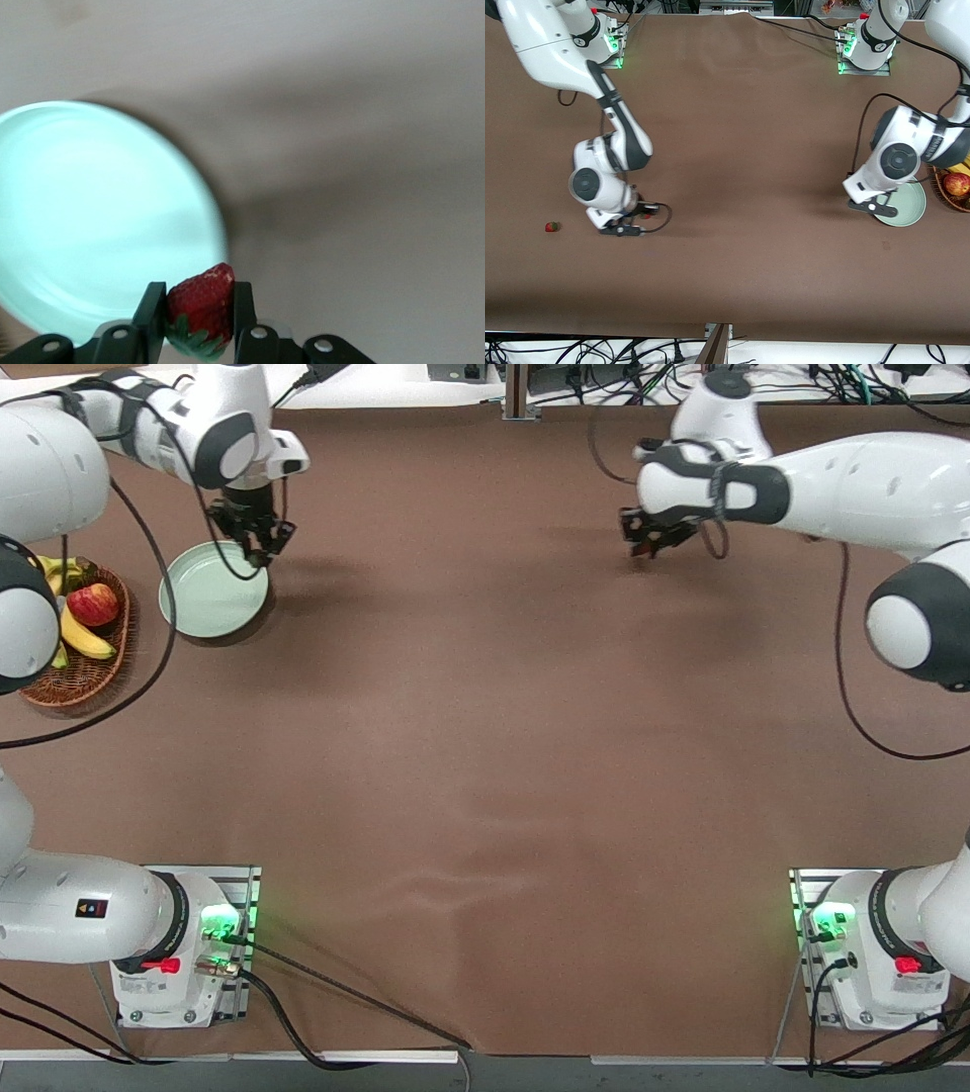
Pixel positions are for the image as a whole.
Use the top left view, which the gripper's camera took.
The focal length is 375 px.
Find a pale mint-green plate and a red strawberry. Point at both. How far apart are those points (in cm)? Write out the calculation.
Pale mint-green plate: pixel (84, 207), depth ≈ 27.7 cm
Red strawberry: pixel (206, 305), depth ≈ 14.4 cm
Gap across the image ≈ 9.8 cm
Depth gap = 27.7 − 14.4 = 13.3 cm
Distance = √(gap across the image² + depth gap²) = √(9.8² + 13.3²) = 16.5 cm
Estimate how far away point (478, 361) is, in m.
0.27
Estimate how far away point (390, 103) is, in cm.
22.4
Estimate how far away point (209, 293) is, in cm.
14.7
